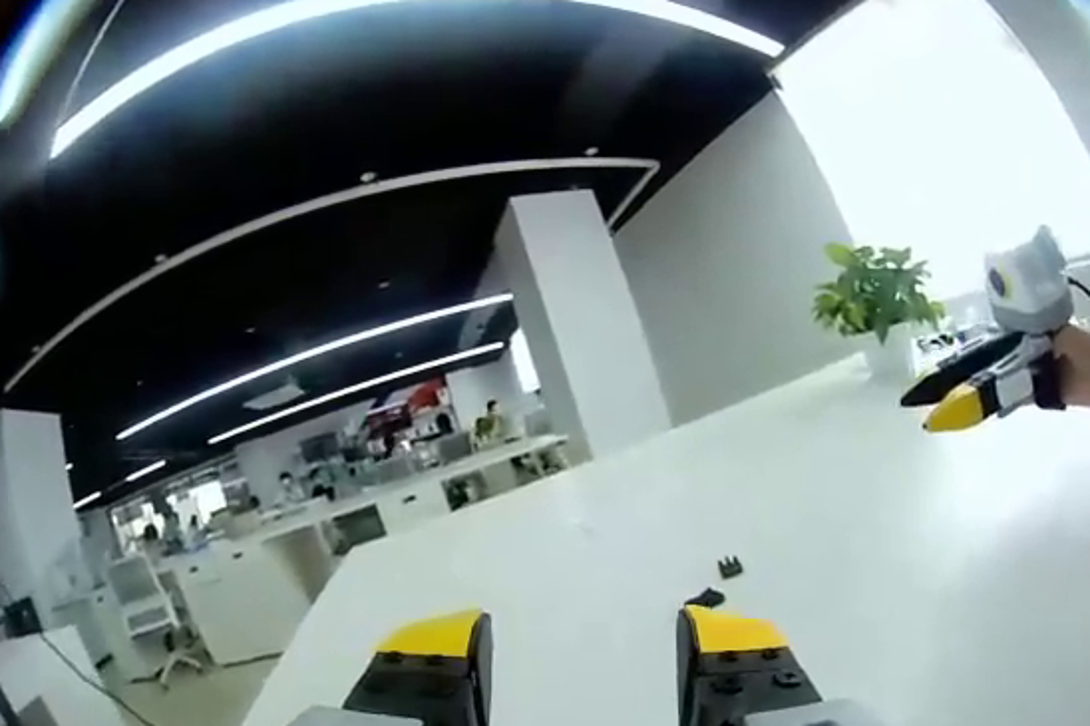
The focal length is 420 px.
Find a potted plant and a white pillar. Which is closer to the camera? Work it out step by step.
Potted plant: pixel (876, 297), depth ≈ 80.6 cm
White pillar: pixel (575, 307), depth ≈ 314.3 cm
Compare the depths: 80.6 < 314.3
Closer: potted plant
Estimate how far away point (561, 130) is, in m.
2.41
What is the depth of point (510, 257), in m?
3.36
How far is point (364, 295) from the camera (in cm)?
377.9
